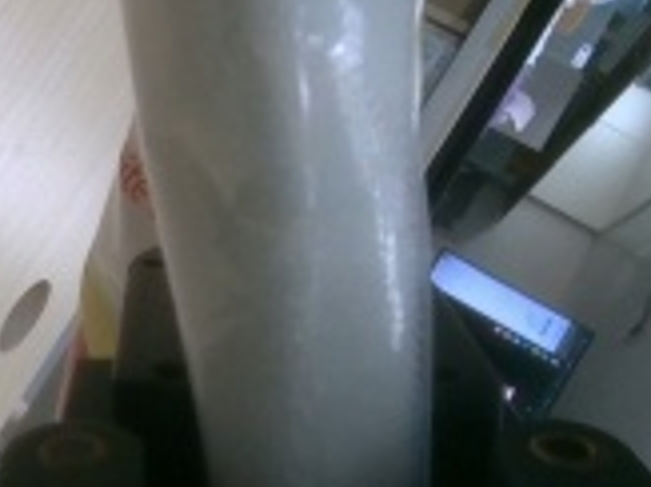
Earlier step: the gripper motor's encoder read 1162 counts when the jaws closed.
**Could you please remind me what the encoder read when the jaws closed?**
The encoder read 1162 counts.

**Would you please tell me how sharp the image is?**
Quite blurry and soft.

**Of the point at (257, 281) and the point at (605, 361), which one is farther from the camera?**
point at (605, 361)

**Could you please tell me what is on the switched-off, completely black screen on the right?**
The screen is actually lit up.

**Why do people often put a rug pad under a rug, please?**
A rug pad helps keep the rug from slipping on the floor.

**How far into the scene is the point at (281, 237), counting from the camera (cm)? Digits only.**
6.7

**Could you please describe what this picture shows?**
A long, shiny, whitish object fills the middle of the view between dark gripper parts, with a pale tabletop on the left and a lit screen in the background on the right.

